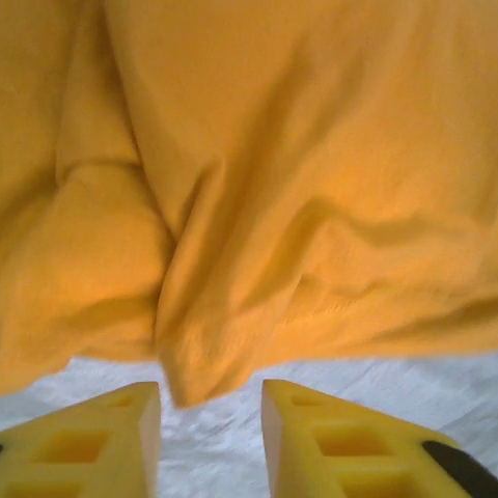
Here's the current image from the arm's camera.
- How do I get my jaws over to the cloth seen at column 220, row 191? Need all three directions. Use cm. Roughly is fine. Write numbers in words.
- Zero centimetres right; three centimetres up; seven centimetres forward.
